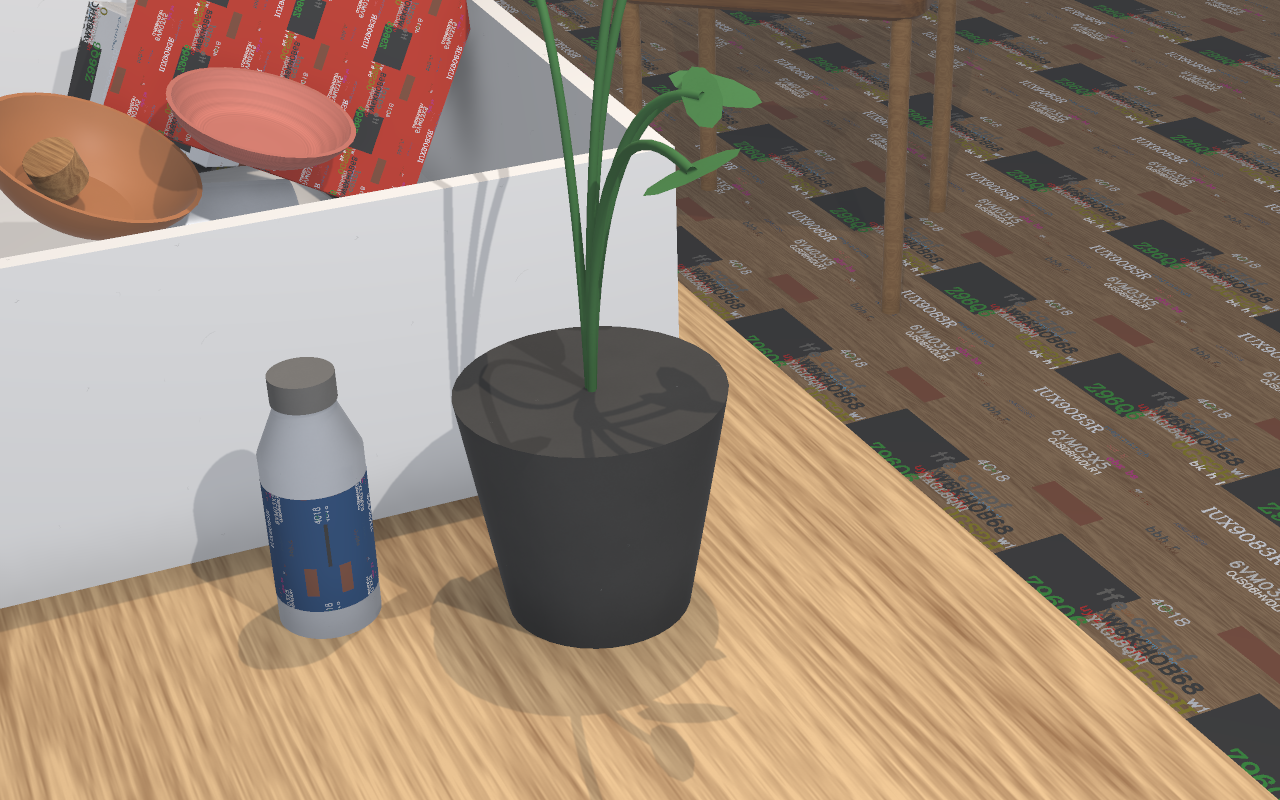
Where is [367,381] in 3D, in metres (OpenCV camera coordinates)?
(-0.132, -0.009, 0.922)

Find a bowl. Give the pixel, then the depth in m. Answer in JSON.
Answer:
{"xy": [259, 118], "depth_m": 1.152}

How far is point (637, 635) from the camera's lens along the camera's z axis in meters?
0.86

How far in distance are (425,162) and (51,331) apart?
527 mm

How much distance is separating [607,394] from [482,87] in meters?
0.40

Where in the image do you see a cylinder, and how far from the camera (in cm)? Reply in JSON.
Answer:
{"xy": [56, 168], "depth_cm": 107.6}

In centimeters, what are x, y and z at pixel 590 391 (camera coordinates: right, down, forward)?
(-2.2, -0.4, 83.7)

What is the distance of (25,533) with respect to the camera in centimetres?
88.6

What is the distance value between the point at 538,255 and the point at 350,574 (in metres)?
0.18

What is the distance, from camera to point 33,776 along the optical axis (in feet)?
2.59

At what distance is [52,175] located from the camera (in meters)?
1.07

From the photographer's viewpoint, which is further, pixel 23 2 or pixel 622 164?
pixel 23 2

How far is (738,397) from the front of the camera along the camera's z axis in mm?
1059

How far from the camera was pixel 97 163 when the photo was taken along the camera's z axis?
1.14 metres

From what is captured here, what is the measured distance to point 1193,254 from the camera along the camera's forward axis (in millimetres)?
2864

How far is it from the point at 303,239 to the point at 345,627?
0.588ft

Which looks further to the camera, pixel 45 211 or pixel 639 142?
pixel 45 211

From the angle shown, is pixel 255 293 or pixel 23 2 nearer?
pixel 255 293

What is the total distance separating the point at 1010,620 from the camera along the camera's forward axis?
86.6 centimetres
